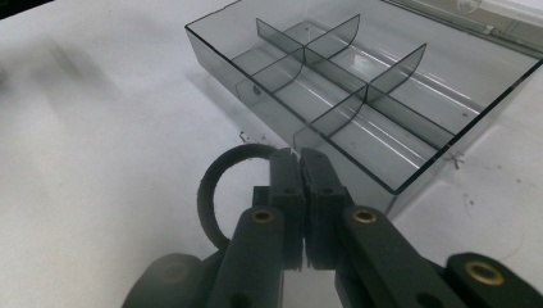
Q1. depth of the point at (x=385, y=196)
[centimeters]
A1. Somewhere near 10.9 centimeters.

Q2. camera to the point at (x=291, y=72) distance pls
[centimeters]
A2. Depth: 21.5 centimeters.

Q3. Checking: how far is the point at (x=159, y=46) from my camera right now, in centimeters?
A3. Looks like 26.8 centimeters.

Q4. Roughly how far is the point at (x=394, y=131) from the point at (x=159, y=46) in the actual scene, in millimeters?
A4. ~226 millimeters

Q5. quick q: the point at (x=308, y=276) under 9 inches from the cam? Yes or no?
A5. Yes

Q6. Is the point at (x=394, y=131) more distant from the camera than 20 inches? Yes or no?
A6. No

